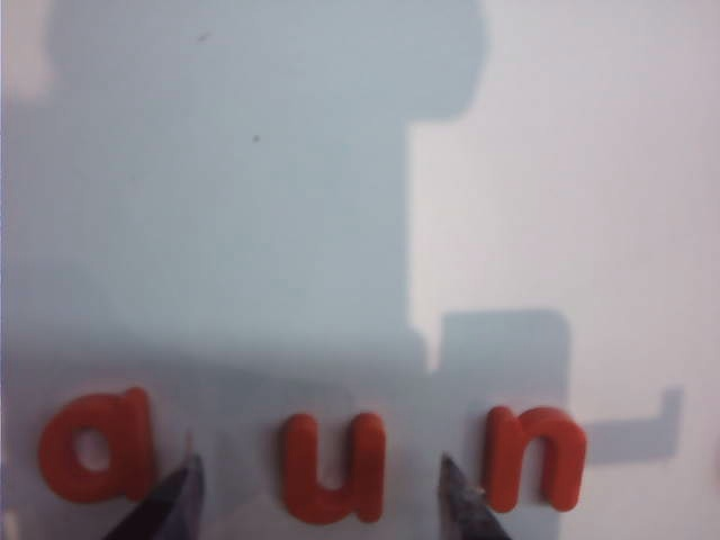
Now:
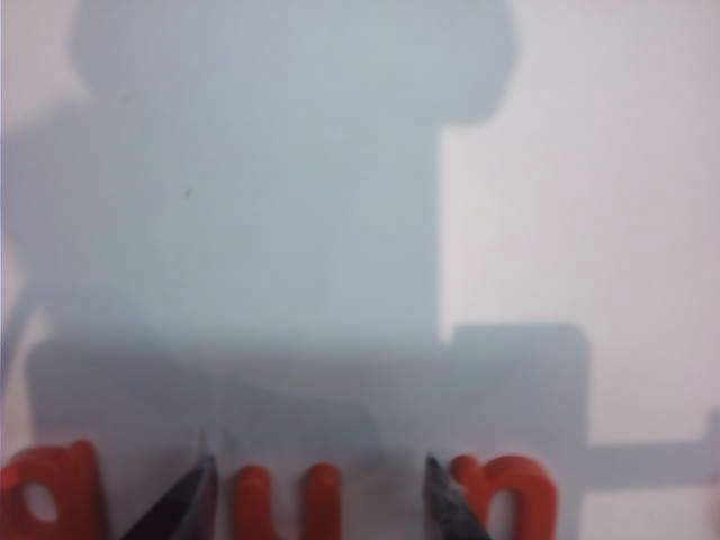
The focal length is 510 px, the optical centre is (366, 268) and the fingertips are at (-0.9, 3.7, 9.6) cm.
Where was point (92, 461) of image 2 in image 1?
[146, 409]
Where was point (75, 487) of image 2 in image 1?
[128, 434]
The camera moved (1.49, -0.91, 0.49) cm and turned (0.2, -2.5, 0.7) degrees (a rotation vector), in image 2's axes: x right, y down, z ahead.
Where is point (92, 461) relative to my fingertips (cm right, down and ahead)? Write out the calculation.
Same point in image 1: (146, 409)
Lens distortion: small
Corrected for the turn = (146, 409) rotated by (-0.2, 2.5, -0.7) degrees = (173, 411)
Shift in x = 173 - 92 = 81 px
Pixels from centre = 173 - 366 = -193 px
Depth = (focal length * move right - pixels from centre * move ahead) / shift = (510 * 1.49 - (-193) * 0.49) / 81 = (759.9 - (-94.57)) / 81 = 854.47 / 81 = 10.5 cm
Right of the camera = (x - centre x) * depth / focal length = (92 - 366) * 10.5 / 510 = -5.6 cm
Down from the camera = (y - centre y) * depth / focal length = (461 - 268) * 10.5 / 510 = 4.0 cm
Offset = (right, down, depth) - fingertips = (-5.6, 4.0, 10.5) - (-0.9, 3.7, 9.6) = (-4.7, 0.3, 0.9) cm
Between the fingers? maybe
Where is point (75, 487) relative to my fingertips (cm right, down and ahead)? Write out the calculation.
Same point in image 1: (128, 434)
Lens distortion: small
Corrected for the turn = (128, 434) rotated by (-0.2, 2.5, -0.7) degrees = (156, 436)
Shift in x = 156 - 75 = 81 px
Pixels from centre = 156 - 366 = -210 px
Depth = (focal length * move right - pixels from centre * move ahead) / shift = (510 * 1.49 - (-210) * 0.49) / 81 = (759.9 - (-102.9)) / 81 = 862.8 / 81 = 10.7 cm
Right of the camera = (x - centre x) * depth / focal length = (75 - 366) * 10.7 / 510 = -6.1 cm
Down from the camera = (y - centre y) * depth / focal length = (487 - 268) * 10.7 / 510 = 4.6 cm
Offset = (right, down, depth) - fingertips = (-6.1, 4.6, 10.7) - (-0.9, 3.7, 9.6) = (-5.2, 0.9, 1.1) cm
Between the fingers? no
